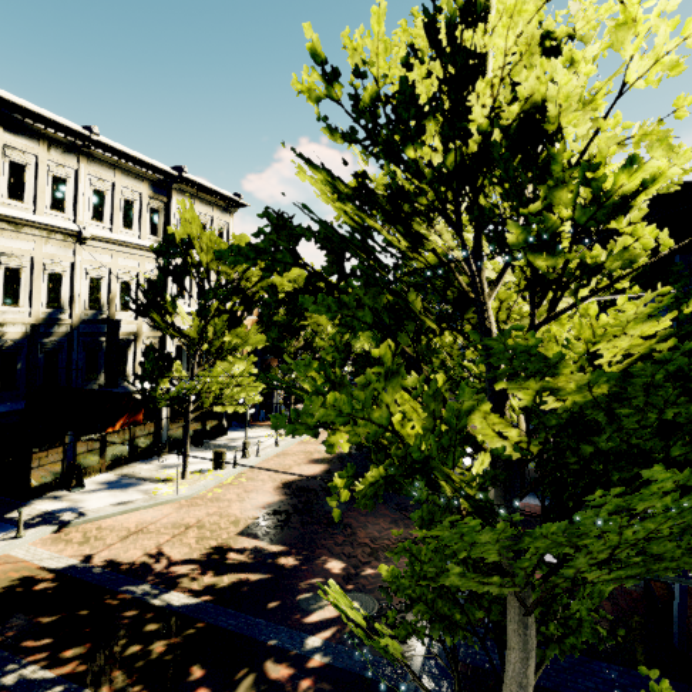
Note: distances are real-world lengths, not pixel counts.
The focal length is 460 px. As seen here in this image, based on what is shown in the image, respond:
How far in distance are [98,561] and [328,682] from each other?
777 centimetres

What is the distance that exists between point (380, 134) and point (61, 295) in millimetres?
17206

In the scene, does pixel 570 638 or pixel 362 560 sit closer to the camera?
pixel 570 638

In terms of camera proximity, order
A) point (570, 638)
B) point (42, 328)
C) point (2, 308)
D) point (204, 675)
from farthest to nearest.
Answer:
point (42, 328) > point (2, 308) > point (204, 675) > point (570, 638)

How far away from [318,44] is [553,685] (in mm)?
11716

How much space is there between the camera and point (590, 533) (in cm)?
365

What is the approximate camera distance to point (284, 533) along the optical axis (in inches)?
615

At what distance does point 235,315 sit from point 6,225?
337 inches

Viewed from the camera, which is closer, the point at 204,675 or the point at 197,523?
the point at 204,675

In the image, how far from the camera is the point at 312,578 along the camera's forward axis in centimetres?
1303

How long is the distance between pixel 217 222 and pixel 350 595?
20557 millimetres

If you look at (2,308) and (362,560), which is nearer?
(362,560)

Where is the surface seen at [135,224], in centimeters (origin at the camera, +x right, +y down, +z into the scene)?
(-989, -575, 2067)

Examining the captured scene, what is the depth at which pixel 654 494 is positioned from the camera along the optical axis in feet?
10.9

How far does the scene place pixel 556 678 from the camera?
974cm

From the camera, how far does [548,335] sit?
5532 millimetres

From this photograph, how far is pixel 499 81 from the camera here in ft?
14.2

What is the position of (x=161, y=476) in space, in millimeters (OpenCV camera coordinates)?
(-8052, 5603, 19987)

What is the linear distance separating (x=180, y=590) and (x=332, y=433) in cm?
1114

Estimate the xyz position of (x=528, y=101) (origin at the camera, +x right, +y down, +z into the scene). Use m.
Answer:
(1.71, -2.29, 4.17)

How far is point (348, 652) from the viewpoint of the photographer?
33.8ft

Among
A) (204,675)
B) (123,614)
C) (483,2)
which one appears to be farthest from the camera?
(123,614)

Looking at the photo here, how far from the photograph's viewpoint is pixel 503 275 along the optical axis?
5.11m
